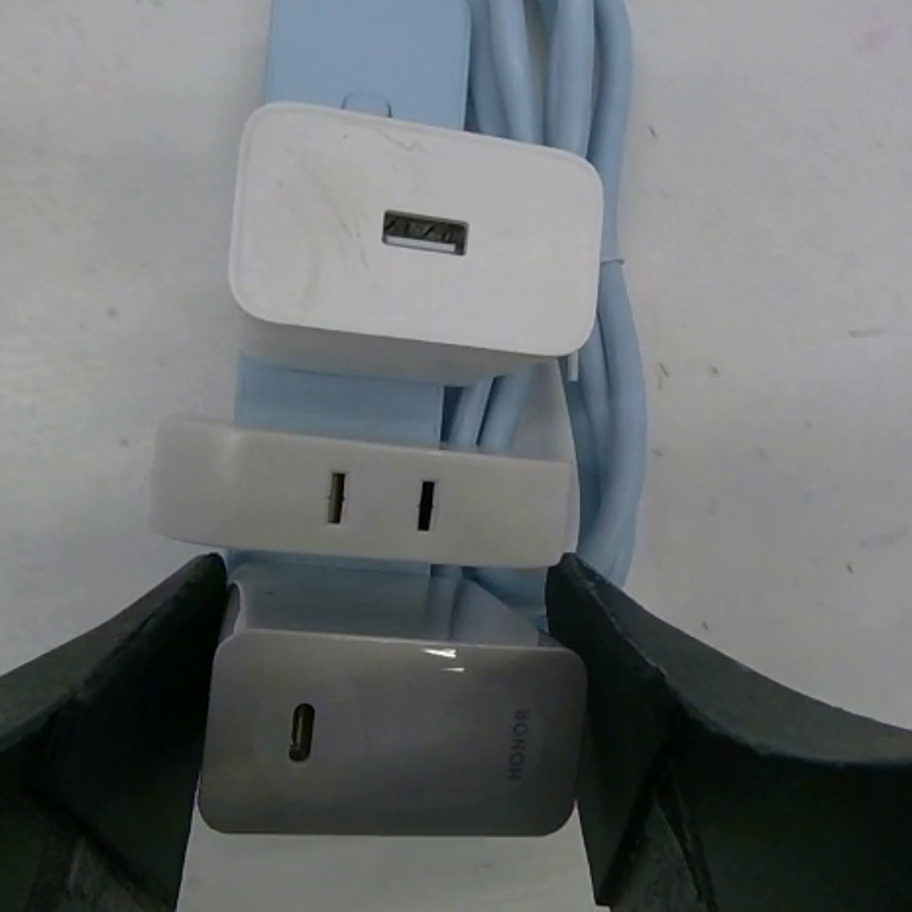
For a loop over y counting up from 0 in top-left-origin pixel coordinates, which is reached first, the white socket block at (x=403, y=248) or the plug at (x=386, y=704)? the white socket block
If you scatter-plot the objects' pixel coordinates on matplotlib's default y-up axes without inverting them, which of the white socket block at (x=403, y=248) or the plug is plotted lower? the white socket block
